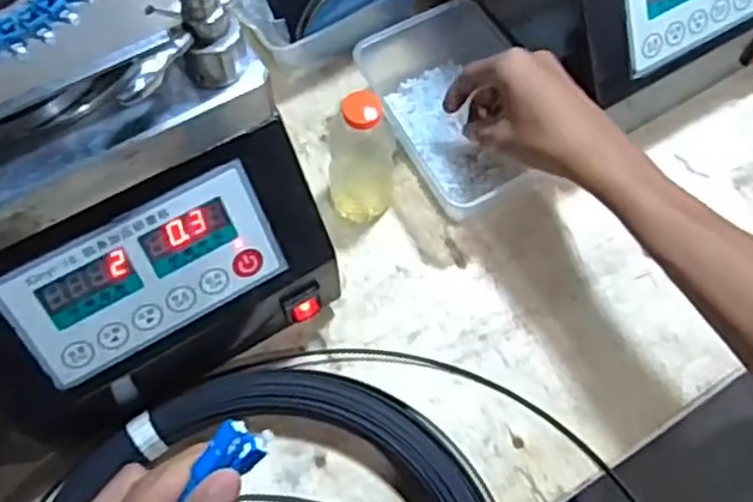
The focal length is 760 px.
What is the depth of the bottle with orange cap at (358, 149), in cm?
57.0
